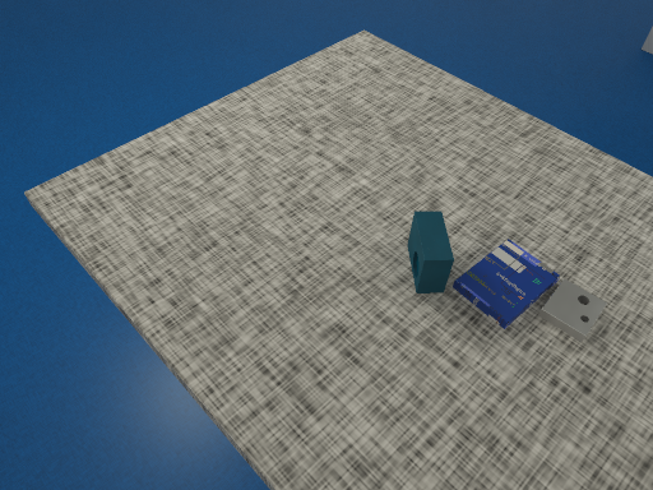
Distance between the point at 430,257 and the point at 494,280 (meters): 0.10
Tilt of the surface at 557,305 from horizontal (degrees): 0
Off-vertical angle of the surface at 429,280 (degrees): 0
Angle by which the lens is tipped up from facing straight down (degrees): 41
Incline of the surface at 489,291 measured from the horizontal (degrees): 0
